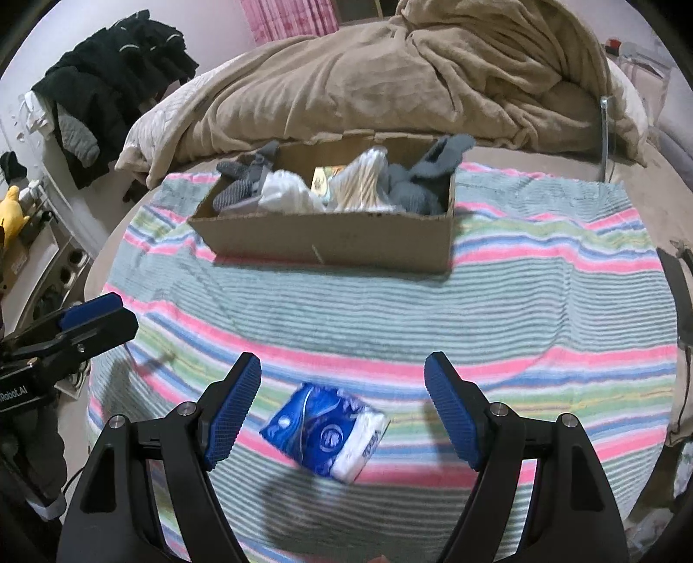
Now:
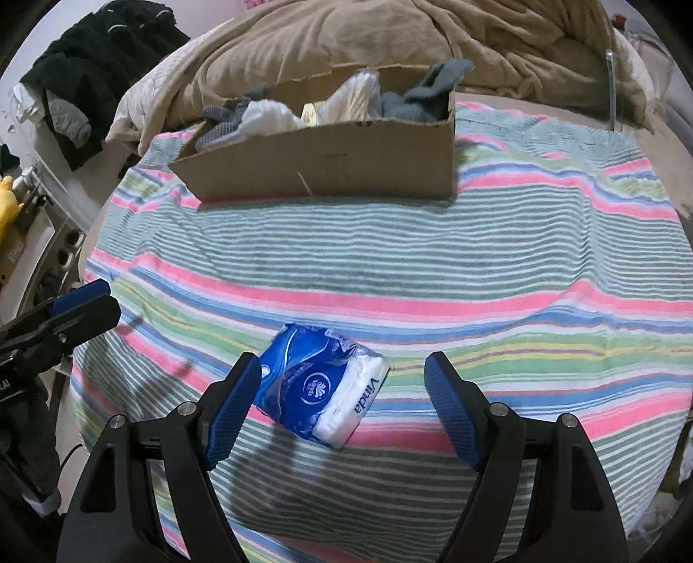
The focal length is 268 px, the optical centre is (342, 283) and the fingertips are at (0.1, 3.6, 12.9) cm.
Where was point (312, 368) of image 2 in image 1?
[327, 421]
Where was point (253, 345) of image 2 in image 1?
[273, 397]
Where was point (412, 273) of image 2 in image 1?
[411, 343]
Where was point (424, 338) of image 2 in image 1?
[419, 396]
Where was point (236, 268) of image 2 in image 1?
[254, 328]
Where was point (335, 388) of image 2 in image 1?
[346, 438]
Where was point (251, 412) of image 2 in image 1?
[275, 453]
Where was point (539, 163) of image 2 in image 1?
[528, 231]
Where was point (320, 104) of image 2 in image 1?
[330, 170]
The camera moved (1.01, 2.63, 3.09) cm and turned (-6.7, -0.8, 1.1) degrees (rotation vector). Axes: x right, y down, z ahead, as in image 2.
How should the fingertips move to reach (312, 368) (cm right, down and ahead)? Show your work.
Match in image 1: (327, 421)
Lens distortion: noticeable, but triangulation still works here
Corrected for the turn = (327, 421) rotated by (6.7, 0.8, -1.1) degrees = (334, 384)
Parallax in x = 334 - 312 = 22 px
Pixels from centre = 334 - 342 = -8 px
Depth = (focal length × move right - pixels from centre × move ahead) / parallax = (268 × 1.01 - (-8) × 3.09) / 22 = (270.68 - (-24.72)) / 22 = 295.4 / 22 = 13.4 cm
Right of the camera = (x - centre x) × depth / focal length = (312 - 342) × 13.4 / 268 = -1.5 cm
Down from the camera = (y - centre y) × depth / focal length = (368 - 283) × 13.4 / 268 = 4.2 cm
From the fingertips = (right, down, depth) - fingertips = (-1.5, 4.2, 13.4) - (0.1, 3.6, 12.9) = (-1.6, 0.6, 0.5) cm
Is that point where the fingertips would close? yes
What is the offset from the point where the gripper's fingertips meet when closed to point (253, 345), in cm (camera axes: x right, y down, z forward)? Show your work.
Match in image 1: (273, 397)
Lens distortion: too large to triangulate
Depth ≈ 17.3 cm
Right of the camera ≈ -6.1 cm
Down from the camera ≈ 4.2 cm
From the fingertips = (right, down, depth) - fingertips = (-6.1, 4.2, 17.3) - (0.1, 3.6, 12.9) = (-6.2, 0.6, 4.4) cm
Is that point where the fingertips would close? no
